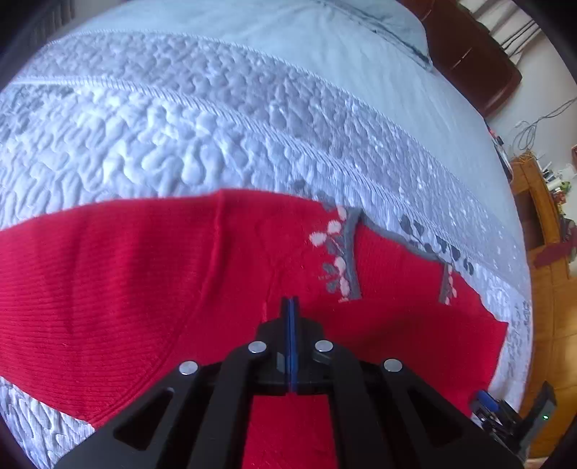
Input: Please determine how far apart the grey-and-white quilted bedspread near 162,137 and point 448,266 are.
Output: Roughly 13.3 inches
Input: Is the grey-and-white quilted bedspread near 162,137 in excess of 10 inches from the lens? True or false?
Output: False
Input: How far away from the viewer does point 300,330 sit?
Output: Roughly 3.7 inches
